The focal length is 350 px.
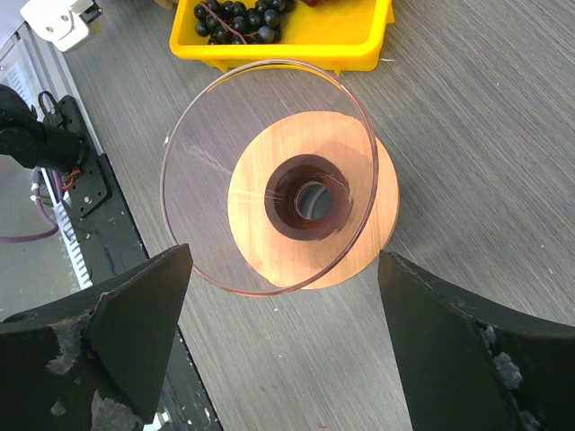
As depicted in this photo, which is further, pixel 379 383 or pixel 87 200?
pixel 87 200

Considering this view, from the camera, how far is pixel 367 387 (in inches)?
13.53

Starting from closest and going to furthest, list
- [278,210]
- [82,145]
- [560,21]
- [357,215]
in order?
[357,215]
[278,210]
[560,21]
[82,145]

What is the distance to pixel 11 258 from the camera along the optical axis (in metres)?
0.575

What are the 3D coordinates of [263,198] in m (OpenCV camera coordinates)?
(-0.018, -0.011, 0.247)

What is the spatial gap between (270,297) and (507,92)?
12.23 inches

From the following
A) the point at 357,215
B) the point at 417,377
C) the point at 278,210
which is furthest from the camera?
the point at 278,210

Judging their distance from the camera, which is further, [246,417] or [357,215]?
[246,417]

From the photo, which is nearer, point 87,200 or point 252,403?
point 252,403

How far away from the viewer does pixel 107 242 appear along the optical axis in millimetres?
494

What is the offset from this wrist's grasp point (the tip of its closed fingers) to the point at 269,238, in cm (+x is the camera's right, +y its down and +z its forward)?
(-1.1, -0.2, 9.2)

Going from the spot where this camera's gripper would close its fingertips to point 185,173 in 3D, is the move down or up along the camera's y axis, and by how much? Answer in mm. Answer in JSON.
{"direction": "up", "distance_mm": 42}

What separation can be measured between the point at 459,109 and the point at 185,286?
1.019ft

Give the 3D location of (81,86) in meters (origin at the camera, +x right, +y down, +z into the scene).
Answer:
(-0.331, -0.205, 0.554)

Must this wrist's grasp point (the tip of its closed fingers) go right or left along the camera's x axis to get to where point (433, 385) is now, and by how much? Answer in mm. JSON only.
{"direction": "right", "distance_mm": 42}

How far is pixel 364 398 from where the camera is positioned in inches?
13.53

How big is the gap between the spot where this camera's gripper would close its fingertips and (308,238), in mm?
84

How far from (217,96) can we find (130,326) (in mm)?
136

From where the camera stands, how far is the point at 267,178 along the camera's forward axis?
247mm

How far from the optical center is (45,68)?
59.5 centimetres

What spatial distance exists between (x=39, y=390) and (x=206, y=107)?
159 mm

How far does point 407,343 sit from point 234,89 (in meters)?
0.154

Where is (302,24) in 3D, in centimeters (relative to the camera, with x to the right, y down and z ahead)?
(1.6, -22.3, 40.8)

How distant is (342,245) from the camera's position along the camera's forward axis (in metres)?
0.221

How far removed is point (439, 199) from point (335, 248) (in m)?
0.165

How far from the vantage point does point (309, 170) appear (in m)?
0.239

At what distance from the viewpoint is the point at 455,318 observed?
82 millimetres
